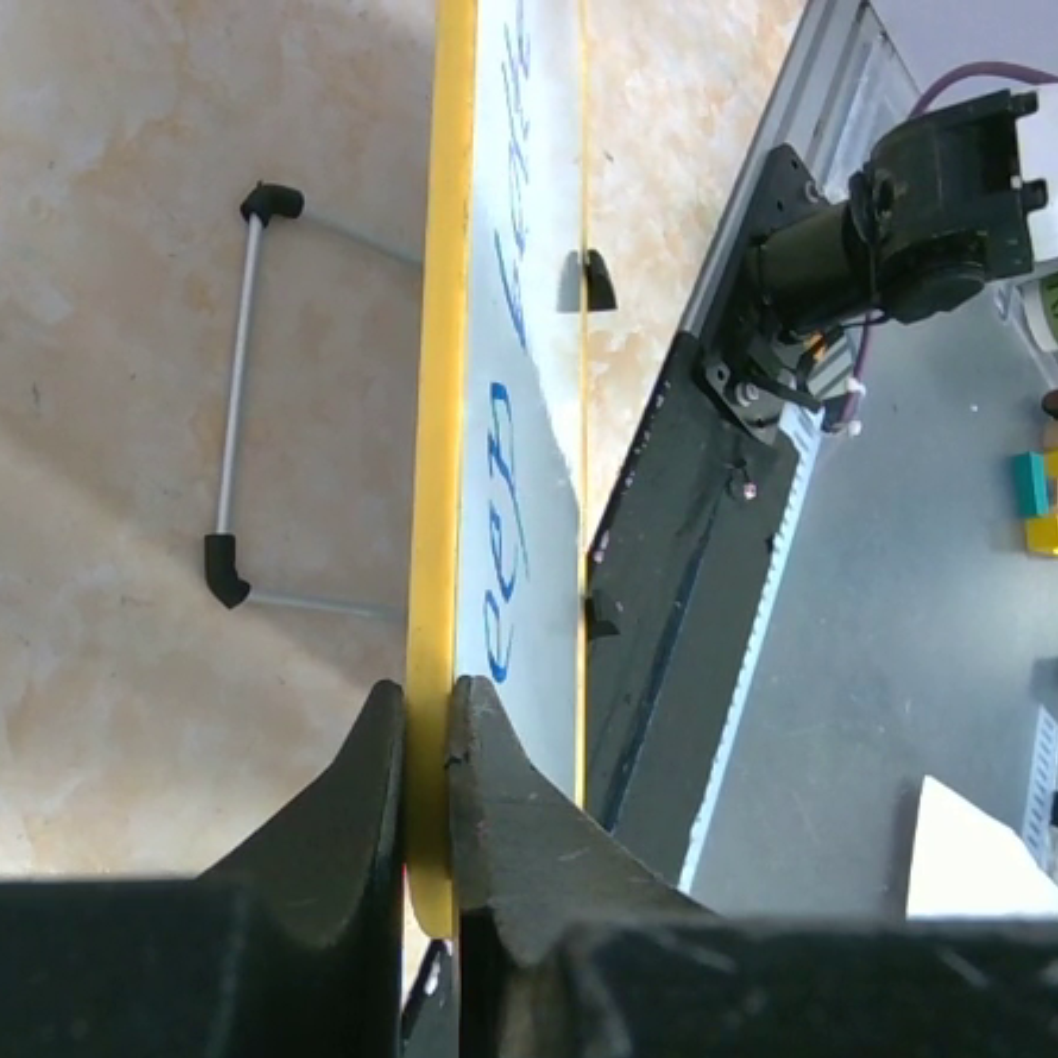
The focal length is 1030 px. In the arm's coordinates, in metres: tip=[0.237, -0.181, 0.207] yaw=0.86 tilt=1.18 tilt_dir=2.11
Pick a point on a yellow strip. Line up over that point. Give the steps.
Yellow strip: at (448, 236)
Going straight down, the gripper lands at: (26, 740)
Error right in the picture ≈ -0.004 m
Error up in the picture ≈ 0.069 m
Picture right, in the arm's axes = (cos(yaw), sin(yaw)) = (cos(0.86), sin(0.86)) = (0.652, 0.758)
Picture up, in the arm's axes = (-sin(yaw), cos(yaw)) = (-0.758, 0.652)
Move = error right * picture right + error up * picture up = -0.004 * (0.652, 0.758) + 0.069 * (-0.758, 0.652) = (-0.055, 0.042) m
Goal = tip + move = (0.237, -0.181) + (-0.055, 0.042) = (0.182, -0.139) m
Length of the move = sqrt((-0.055)^2 + 0.042^2) = 0.069 m
Lined up already (within 0.02 m)? 0.069 >= 0.02, so no
